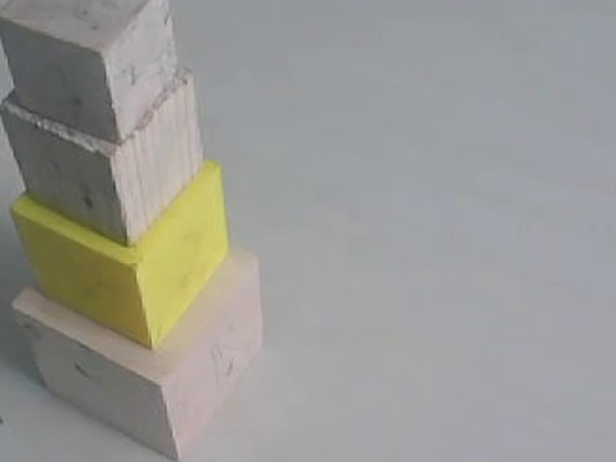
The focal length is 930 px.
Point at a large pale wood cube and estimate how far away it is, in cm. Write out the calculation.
Position in the image: (110, 186)
Edge pixels: (23, 174), (202, 152)
Size in pixels = sqrt((202 - 23)^2 + (174 - 152)^2) = 180 px
Real size: about 6.7 cm
Depth = focal length * real size / size in pixels = 930 * 6.7 / 180 = 34.6 cm
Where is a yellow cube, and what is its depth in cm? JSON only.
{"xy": [137, 288], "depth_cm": 35.9}
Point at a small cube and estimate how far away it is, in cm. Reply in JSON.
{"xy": [86, 29], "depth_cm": 28.9}
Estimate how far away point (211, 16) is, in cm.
64.7
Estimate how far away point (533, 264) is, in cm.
51.6
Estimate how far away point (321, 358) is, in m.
0.48
